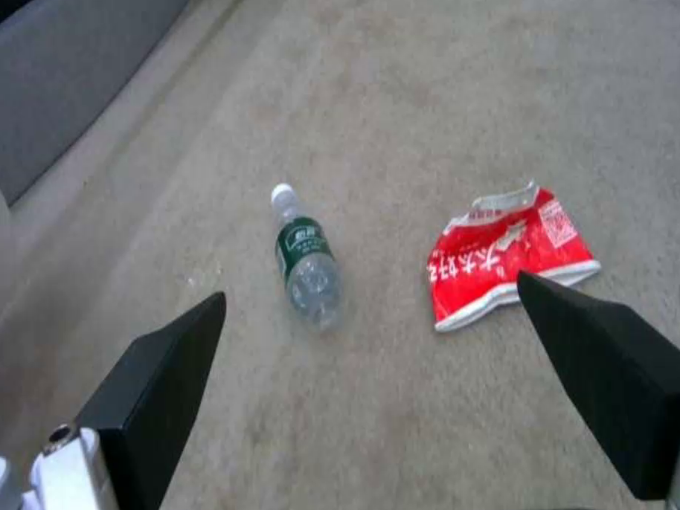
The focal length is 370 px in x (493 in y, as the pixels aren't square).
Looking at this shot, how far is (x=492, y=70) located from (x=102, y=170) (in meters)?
0.70

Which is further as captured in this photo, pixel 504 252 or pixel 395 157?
pixel 395 157

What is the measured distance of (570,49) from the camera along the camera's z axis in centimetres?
54.9

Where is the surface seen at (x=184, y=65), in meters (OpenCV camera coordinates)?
(-0.359, -0.328, 0.845)

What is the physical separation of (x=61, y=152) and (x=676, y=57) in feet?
3.47

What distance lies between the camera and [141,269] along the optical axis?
0.52 m

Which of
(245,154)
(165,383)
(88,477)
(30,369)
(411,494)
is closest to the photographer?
(88,477)

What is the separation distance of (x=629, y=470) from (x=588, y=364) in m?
0.02

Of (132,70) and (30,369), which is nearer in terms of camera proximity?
(30,369)

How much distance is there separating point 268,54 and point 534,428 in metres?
0.71

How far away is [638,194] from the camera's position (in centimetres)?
39.1

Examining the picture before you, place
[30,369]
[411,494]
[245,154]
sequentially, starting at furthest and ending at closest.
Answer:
[245,154], [30,369], [411,494]

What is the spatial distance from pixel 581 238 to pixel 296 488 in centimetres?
33.9

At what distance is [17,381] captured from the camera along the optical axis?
46.2 centimetres

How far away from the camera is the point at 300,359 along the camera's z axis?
1.257 feet

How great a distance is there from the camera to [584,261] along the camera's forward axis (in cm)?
35.4

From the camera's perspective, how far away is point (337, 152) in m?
0.55

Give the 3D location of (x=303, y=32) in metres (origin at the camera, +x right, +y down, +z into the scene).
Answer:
(-0.079, -0.363, 0.795)

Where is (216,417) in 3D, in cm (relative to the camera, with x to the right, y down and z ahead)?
(-12.4, 12.3, 37.2)

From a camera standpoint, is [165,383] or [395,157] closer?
[165,383]

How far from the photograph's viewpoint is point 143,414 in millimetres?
78

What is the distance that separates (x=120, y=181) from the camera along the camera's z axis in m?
0.65

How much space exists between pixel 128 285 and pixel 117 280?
2.5cm
